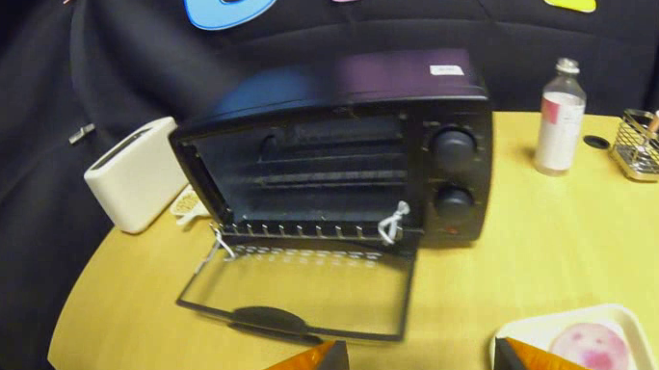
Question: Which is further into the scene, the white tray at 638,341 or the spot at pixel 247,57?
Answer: spot at pixel 247,57

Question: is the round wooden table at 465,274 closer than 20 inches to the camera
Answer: Yes

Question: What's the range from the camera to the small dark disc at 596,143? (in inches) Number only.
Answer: 16.0

